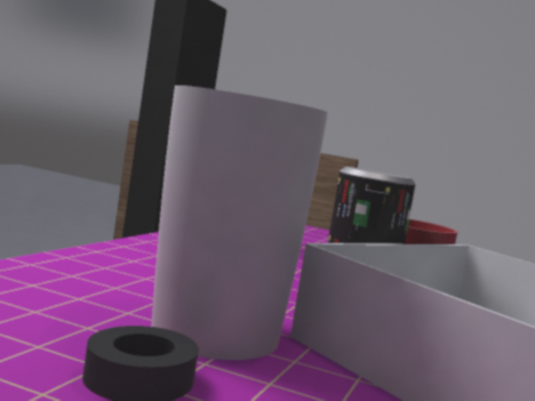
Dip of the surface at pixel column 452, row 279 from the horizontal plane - 90°
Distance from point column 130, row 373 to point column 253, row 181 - 12.3 cm
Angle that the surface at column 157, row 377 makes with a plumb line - 0°
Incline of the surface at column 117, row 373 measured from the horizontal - 90°
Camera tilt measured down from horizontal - 7°
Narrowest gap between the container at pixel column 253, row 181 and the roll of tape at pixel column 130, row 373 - 1.7 cm
